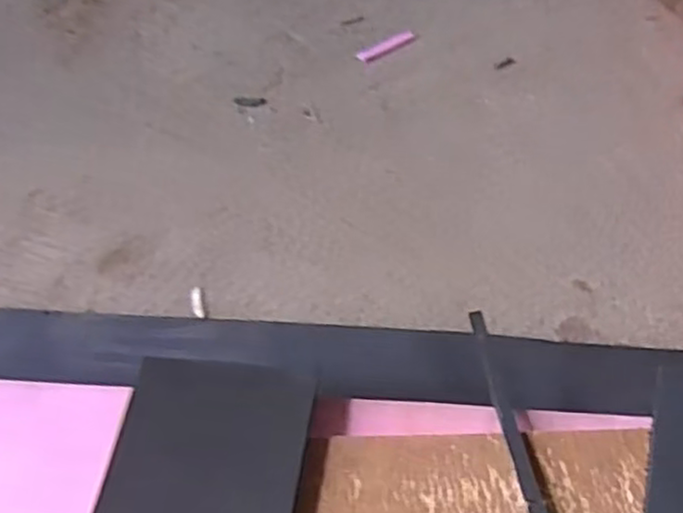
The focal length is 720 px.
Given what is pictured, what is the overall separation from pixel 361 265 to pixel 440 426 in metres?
0.256

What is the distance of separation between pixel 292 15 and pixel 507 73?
32.9 centimetres

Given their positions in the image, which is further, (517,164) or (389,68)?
(389,68)

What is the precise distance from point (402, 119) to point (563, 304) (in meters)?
0.328

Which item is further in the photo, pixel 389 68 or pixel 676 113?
pixel 389 68

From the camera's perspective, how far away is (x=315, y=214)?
832 millimetres

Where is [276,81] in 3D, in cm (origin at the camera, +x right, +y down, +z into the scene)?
(-8.2, -22.8, 96.9)

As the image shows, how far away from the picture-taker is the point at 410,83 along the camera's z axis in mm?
936

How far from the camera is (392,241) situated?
2.611ft

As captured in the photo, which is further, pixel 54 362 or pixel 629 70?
pixel 629 70

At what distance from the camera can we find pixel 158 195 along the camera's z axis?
890mm

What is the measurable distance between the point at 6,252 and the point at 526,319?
59.2cm

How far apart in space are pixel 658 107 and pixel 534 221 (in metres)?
0.227

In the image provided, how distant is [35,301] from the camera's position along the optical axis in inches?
31.92

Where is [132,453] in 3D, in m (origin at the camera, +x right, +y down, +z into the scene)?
(-0.160, 0.152, 0.564)

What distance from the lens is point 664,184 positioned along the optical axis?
77.9cm

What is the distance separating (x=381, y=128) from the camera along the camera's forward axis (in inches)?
35.35

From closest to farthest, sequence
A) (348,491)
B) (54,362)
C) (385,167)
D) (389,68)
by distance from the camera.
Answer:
(348,491), (54,362), (385,167), (389,68)

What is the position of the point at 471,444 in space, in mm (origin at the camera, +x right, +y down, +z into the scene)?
(102, 147, 548)

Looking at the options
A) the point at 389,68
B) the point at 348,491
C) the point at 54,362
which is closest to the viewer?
the point at 348,491

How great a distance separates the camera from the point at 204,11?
1084mm

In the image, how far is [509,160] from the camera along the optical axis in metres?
0.839

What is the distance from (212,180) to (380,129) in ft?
0.697
